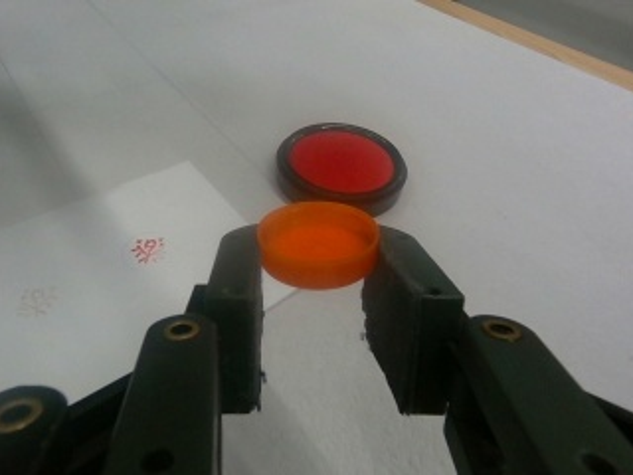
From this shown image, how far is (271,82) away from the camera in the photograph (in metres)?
0.30

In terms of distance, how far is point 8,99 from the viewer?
0.26 m

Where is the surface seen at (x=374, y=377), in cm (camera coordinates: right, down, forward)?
(2.1, 5.1, 16.0)

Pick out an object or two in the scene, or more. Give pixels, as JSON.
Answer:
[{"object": "shallow orange cap", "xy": [317, 242]}]

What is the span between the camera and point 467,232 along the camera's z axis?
0.722 ft

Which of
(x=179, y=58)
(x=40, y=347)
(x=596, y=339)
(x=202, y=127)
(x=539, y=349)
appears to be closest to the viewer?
(x=539, y=349)

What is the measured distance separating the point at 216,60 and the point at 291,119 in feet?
0.31

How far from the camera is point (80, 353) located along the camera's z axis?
151 mm

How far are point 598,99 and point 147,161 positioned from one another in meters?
0.32

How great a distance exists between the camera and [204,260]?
0.19 meters

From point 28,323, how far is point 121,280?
0.04 metres

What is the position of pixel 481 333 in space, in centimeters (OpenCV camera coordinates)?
(2.6, 1.5, 7.1)

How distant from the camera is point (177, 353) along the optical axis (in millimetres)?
62

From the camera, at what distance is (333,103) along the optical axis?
0.962 ft

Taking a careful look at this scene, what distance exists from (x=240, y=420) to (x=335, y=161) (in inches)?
5.44

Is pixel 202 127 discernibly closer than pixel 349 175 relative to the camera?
No

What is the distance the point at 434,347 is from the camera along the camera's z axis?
0.07 meters

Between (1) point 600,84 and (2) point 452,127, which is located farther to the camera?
(1) point 600,84
